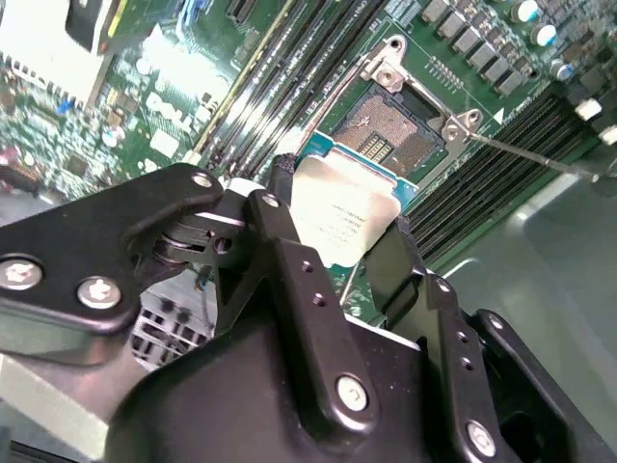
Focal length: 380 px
true distance the spot at (380, 18) to the spot at (192, 78)	9.6 cm
the spot at (450, 158) camera distance	20.9 cm
camera-nearest of the spot at (461, 55) and the spot at (128, 39)	The spot at (128, 39)
